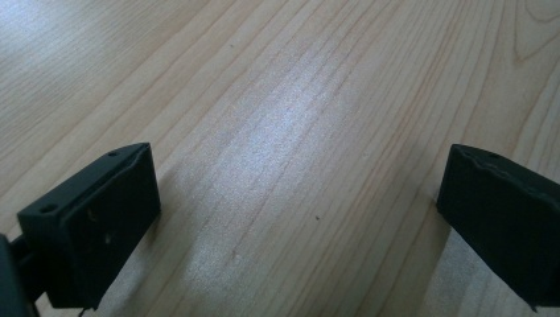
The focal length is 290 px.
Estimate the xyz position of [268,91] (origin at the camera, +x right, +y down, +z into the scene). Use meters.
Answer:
(-0.004, -0.026, 0.114)

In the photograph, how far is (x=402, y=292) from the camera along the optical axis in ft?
0.285

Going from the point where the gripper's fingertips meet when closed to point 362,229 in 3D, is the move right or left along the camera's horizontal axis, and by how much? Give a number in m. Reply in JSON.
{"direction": "right", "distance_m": 0.017}

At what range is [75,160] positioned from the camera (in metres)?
0.101

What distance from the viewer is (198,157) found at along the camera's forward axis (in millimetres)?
102

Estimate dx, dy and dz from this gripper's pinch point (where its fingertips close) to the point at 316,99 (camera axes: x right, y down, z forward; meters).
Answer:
(0.004, -0.025, 0.001)

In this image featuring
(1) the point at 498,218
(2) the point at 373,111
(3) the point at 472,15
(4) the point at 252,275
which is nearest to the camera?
(1) the point at 498,218

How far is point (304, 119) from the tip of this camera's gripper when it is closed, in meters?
0.017

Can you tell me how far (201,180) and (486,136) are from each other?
4.21 inches

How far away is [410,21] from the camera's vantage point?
130 millimetres

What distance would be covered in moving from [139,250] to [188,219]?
0.68 inches

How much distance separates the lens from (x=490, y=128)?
4.29 inches

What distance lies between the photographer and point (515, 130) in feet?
0.357

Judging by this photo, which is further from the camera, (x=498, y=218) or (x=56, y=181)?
(x=56, y=181)

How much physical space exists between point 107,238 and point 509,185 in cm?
9.1

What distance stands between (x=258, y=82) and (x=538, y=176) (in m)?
0.091

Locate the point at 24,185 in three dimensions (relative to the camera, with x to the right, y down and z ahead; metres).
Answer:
(-0.087, 0.009, 0.097)

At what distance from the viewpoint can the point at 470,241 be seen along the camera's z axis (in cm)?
7.6

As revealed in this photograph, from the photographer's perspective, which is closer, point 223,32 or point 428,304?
point 428,304

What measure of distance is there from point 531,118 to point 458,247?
6.3 cm

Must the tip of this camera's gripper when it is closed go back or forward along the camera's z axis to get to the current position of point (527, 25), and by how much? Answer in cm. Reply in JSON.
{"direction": "forward", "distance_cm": 1.8}

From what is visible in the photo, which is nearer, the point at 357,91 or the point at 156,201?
the point at 156,201

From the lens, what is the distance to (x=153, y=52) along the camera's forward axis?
12.0 cm

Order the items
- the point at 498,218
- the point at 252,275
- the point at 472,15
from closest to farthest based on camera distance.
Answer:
the point at 498,218 → the point at 252,275 → the point at 472,15

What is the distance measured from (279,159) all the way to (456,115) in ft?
0.235

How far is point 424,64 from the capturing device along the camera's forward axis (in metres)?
0.120

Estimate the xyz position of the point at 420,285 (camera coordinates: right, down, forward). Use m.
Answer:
(0.043, 0.039, 0.088)
